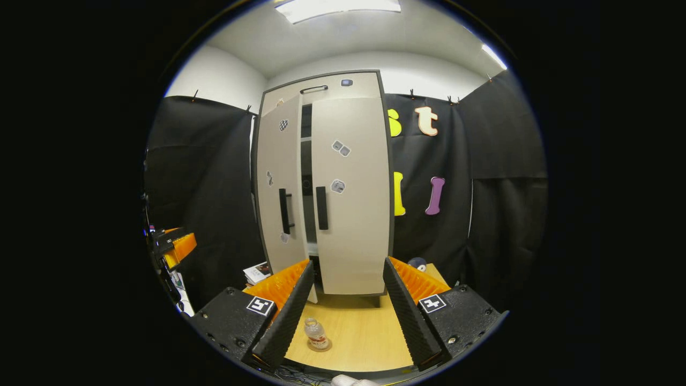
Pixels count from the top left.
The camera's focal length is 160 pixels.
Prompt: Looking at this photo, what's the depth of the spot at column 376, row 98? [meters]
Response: around 0.398 meters

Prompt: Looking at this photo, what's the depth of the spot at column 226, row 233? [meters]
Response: around 0.918 meters

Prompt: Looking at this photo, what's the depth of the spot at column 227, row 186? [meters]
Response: around 0.922 meters

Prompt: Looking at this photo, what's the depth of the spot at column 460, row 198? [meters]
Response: around 0.906 meters

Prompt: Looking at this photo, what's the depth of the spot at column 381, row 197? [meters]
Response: around 0.456 meters

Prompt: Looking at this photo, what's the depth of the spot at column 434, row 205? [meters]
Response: around 0.951 meters

